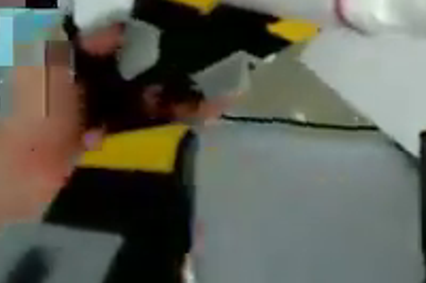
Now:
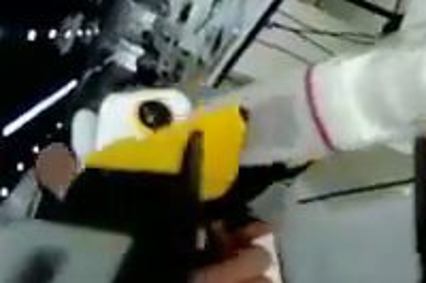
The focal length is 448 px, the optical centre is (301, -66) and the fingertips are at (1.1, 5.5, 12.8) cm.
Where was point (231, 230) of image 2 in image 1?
[164, 103]
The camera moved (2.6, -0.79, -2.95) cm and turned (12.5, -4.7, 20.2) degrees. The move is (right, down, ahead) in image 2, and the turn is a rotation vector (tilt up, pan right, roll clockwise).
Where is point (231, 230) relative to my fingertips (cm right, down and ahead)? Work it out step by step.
Match in image 1: (164, 103)
Lens distortion: too large to triangulate
Depth: about 19.7 cm
Right of the camera: about -3.8 cm
Down from the camera: about 15.7 cm
Offset = (right, down, depth) - fingertips = (-3.8, 15.7, 19.7) - (1.1, 5.5, 12.8) = (-4.9, 10.2, 6.9) cm
Is that point where the fingertips would close? no
